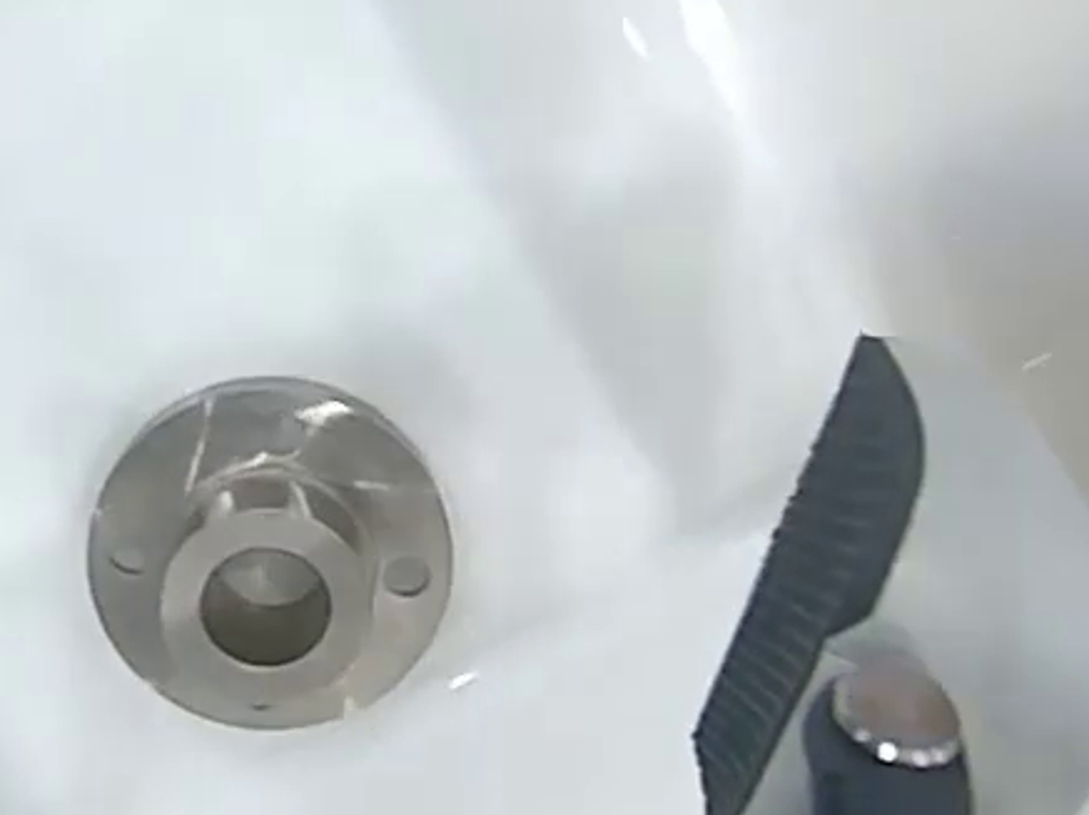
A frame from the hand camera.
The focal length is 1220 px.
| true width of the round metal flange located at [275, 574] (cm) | 6 |
